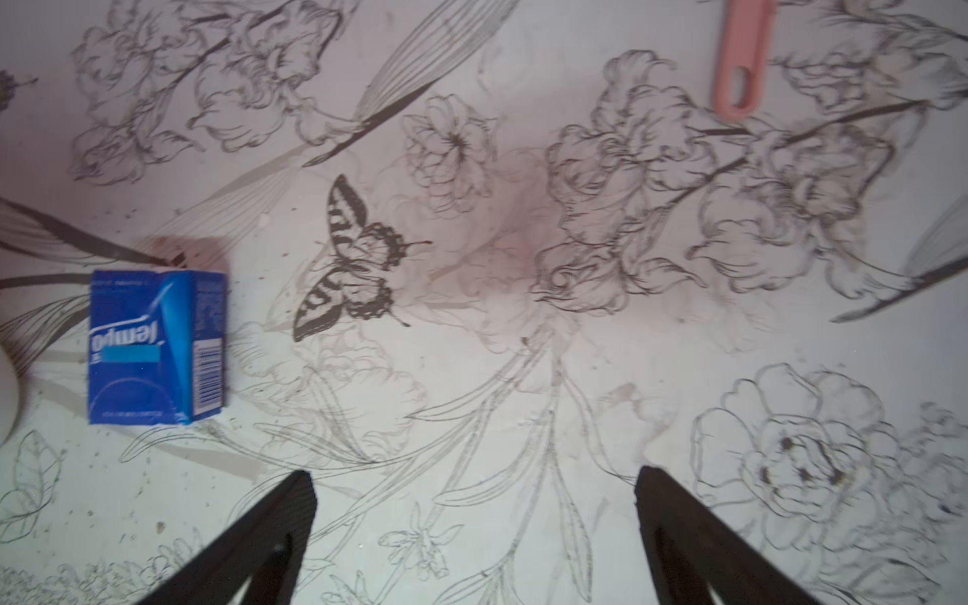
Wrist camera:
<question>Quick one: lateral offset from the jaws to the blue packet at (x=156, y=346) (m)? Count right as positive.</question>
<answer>-0.160</answer>
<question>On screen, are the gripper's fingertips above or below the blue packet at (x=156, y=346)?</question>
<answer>below</answer>
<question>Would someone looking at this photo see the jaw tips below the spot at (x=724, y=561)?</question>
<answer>no</answer>
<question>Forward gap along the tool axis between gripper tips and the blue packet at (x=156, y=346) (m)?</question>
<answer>0.077</answer>
